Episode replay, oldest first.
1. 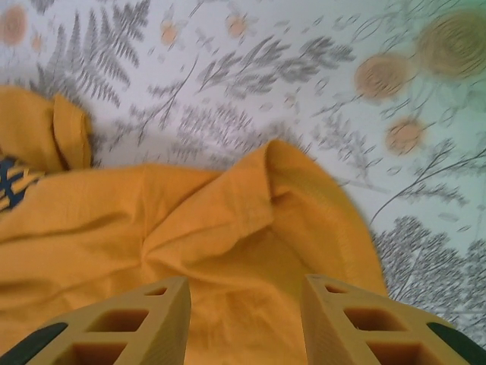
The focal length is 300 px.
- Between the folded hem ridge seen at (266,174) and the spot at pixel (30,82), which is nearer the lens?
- the folded hem ridge seen at (266,174)
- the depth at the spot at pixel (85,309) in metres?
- 0.071 metres
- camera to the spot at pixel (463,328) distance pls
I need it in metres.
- 0.169 metres
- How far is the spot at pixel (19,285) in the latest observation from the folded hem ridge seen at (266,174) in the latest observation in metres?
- 0.203 metres
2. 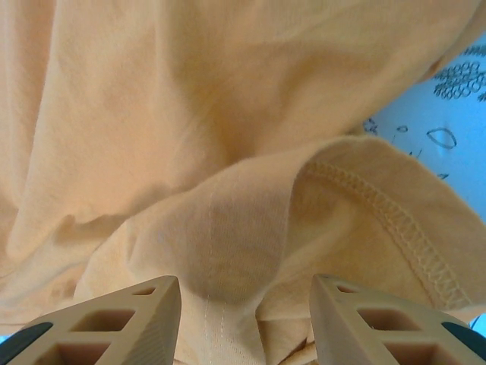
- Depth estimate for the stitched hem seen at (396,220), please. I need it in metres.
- 0.094 metres
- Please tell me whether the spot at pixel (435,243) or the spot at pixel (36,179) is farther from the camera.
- the spot at pixel (36,179)
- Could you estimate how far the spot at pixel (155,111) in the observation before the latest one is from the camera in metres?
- 0.241 metres
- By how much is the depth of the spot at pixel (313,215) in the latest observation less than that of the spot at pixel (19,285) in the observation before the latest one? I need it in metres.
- 0.123 metres
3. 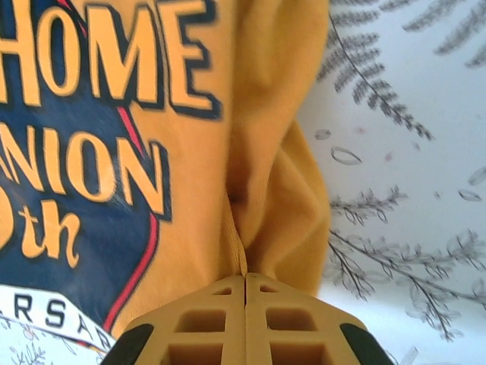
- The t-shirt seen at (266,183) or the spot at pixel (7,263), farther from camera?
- the spot at pixel (7,263)
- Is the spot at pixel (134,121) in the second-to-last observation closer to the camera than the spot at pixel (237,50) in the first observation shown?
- yes
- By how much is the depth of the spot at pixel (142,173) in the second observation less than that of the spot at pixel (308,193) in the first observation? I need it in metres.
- 0.048 metres
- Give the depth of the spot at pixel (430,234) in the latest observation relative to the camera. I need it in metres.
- 0.085 metres
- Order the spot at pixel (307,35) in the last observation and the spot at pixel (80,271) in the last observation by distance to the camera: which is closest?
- the spot at pixel (307,35) in the last observation
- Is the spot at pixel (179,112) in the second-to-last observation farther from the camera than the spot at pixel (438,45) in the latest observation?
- yes
